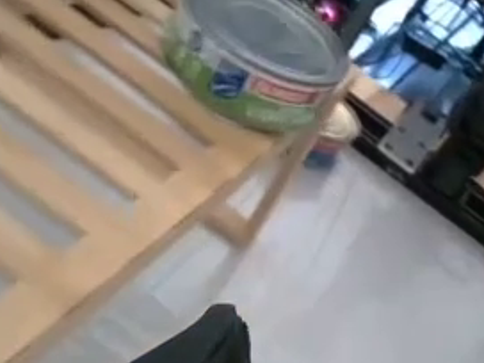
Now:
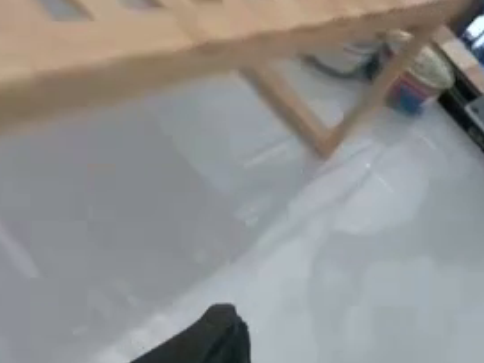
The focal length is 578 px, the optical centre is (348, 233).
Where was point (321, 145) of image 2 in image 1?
[238, 239]
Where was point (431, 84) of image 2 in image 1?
[341, 137]
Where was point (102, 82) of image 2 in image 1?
out of view
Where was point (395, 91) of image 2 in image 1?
[309, 154]
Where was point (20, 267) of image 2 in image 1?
out of view
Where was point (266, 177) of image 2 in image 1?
[188, 290]
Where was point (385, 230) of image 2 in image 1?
[322, 307]
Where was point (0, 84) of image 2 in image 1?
out of view
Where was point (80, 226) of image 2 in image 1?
out of view
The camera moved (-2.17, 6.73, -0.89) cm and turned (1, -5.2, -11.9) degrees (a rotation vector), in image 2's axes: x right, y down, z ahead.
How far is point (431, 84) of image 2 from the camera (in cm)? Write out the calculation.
Match in image 1: (341, 137)
Lens distortion: small
Corrected for the turn = (341, 137) rotated by (-1, 5.2, 11.9) degrees = (412, 153)
Parallax in y = 153 - 84 = 69 px
Pixels from centre = 153 - 233 = -80 px
Depth = (focal length * move down - pixels from centre * move ahead) / parallax = (578 * 6.73 - (-80) * (-0.89)) / 69 = (3889.94 - 71.2) / 69 = 3818.74 / 69 = 55.3 cm
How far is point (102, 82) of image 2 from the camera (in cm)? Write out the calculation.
Match in image 1: out of view, so can't triangulate
Estimated depth: about 15.4 cm
